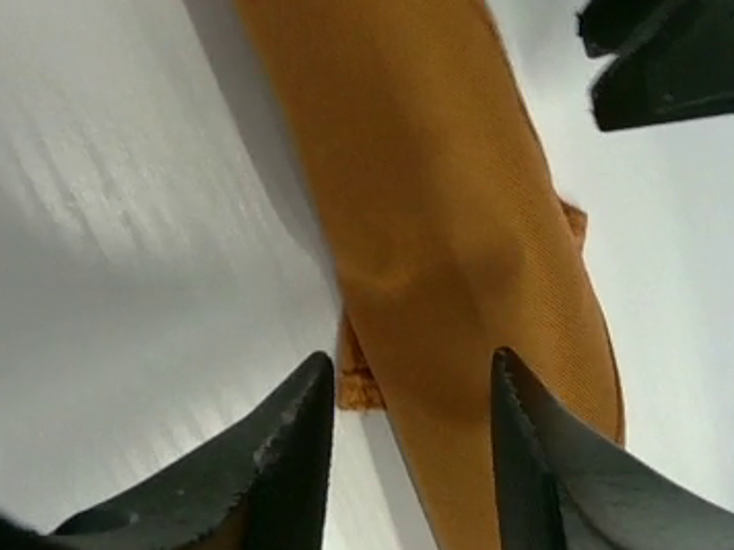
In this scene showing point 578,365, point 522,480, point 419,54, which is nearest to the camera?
point 522,480

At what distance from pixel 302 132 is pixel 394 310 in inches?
1.56

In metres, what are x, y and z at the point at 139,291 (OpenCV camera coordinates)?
(-0.041, 0.003, 0.148)

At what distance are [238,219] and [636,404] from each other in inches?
5.37

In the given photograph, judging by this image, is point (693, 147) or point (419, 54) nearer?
point (419, 54)

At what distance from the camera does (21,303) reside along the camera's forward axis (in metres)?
0.137

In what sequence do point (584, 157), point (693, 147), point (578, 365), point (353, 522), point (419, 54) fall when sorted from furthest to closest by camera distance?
1. point (693, 147)
2. point (584, 157)
3. point (353, 522)
4. point (578, 365)
5. point (419, 54)

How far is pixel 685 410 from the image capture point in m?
0.246

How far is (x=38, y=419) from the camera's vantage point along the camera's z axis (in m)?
0.142

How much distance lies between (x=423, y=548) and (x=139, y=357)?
0.287 ft

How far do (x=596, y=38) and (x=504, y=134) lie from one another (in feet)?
0.160

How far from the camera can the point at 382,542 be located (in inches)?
7.38

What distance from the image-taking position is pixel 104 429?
14.8 cm

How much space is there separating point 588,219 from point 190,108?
110 millimetres

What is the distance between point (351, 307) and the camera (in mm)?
167

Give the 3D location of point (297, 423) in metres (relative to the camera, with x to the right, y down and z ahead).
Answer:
(-0.009, 0.020, 0.111)

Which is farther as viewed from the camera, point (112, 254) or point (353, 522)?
point (353, 522)

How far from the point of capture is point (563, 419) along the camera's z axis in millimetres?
106

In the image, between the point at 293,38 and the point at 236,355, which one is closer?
the point at 293,38

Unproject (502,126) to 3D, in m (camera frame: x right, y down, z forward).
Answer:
(0.024, -0.027, 0.144)

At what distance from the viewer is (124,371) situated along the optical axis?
0.148m

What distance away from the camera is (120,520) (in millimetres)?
77

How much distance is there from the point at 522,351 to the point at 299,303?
0.046 m
